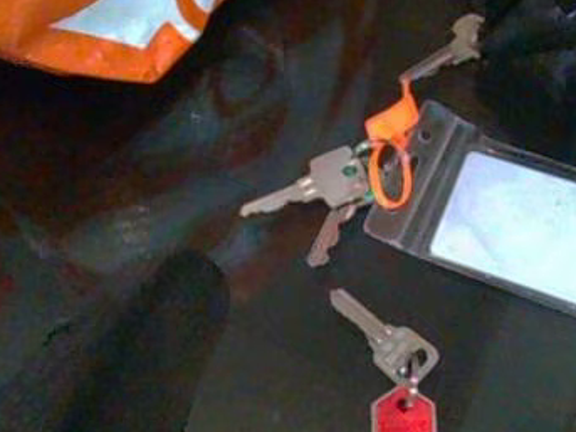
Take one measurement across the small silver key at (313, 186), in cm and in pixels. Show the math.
True size ≈ 5.3 cm
Endpoints: (243, 215), (363, 167)
Size in pixels = sqrt((363 - 243)^2 + (215 - 167)^2) = 129 px
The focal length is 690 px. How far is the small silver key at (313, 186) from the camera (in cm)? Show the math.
Distance = focal length * true size / size in pixels = 690 * 5.3 / 129 = 28.3 cm
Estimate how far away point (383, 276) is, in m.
0.266
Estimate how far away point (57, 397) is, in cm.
6.3
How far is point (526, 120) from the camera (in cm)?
30.0
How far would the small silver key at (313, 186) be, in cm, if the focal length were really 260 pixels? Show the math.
Distance = focal length * true size / size in pixels = 260 * 5.3 / 129 = 10.7 cm
